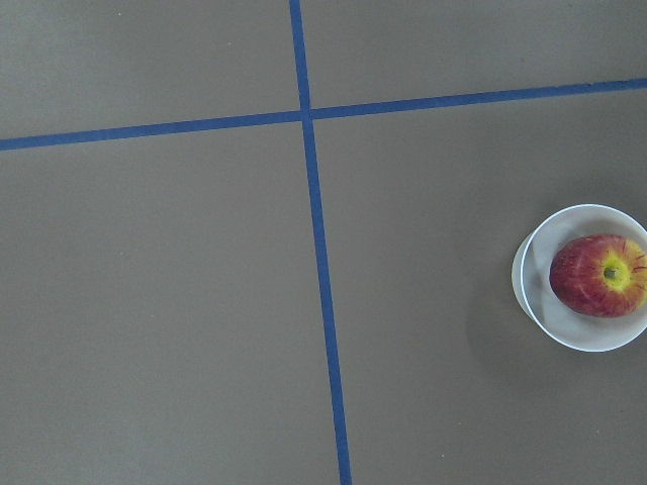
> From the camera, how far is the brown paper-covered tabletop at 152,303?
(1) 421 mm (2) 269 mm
1
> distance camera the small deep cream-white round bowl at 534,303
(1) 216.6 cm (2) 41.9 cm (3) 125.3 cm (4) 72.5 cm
2
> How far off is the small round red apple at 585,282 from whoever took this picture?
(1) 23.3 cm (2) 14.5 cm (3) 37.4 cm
3
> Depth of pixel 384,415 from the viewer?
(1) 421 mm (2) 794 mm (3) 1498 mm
1
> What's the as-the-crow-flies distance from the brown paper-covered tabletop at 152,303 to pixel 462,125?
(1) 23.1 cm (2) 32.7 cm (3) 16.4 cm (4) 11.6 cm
2
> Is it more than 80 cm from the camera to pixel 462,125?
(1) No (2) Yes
1
